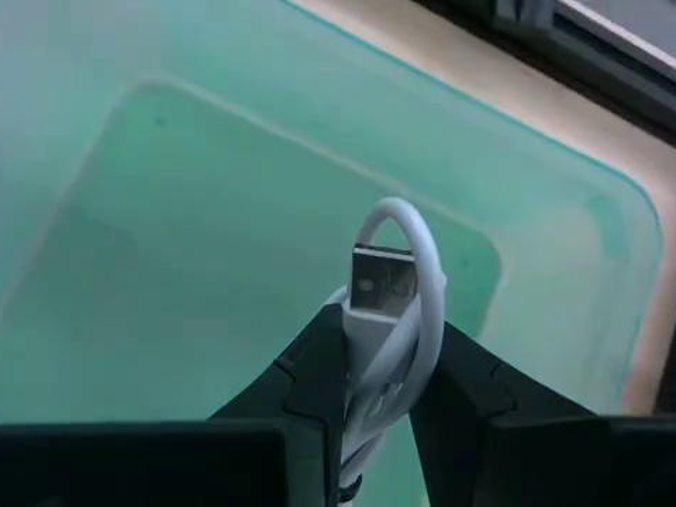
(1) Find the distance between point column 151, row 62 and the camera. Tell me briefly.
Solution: Close to 175 mm.
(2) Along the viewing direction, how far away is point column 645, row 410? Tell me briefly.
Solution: 203 mm from the camera.
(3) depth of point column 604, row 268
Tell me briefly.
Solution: It's about 206 mm away.
